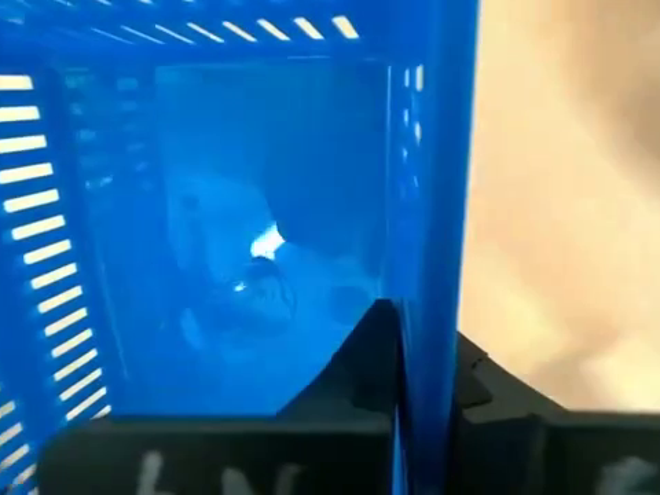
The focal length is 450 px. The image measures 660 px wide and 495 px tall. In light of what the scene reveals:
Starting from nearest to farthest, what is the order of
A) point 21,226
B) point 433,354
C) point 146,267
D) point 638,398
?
1. point 433,354
2. point 21,226
3. point 146,267
4. point 638,398

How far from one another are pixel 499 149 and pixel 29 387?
255 mm

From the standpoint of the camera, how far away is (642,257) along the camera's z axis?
0.770 ft

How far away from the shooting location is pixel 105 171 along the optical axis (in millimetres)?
205

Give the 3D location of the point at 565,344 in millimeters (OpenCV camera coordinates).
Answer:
(134, 55, 246)

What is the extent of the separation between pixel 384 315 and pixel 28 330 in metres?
0.176

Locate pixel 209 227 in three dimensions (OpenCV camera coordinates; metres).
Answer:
(-0.054, -0.009, 0.205)

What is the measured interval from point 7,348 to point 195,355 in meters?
0.076

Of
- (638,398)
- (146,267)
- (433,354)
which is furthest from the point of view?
(638,398)

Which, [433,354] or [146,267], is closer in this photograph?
[433,354]

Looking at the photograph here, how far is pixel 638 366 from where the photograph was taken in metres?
0.241

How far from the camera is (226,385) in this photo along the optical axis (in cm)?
22.6

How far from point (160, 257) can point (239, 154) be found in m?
0.065

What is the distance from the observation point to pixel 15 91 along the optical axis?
0.184 m

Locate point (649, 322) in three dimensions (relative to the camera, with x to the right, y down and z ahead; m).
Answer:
(0.178, 0.042, 0.238)

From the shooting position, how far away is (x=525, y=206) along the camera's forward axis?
0.794 feet

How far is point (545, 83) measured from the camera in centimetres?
23.4

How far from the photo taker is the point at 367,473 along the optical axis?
0.035 metres

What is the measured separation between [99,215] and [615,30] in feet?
0.910

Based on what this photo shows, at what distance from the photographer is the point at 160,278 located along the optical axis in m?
0.217

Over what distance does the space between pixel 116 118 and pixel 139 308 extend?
9.0cm

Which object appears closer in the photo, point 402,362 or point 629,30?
point 402,362

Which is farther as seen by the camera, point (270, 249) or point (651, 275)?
point (651, 275)
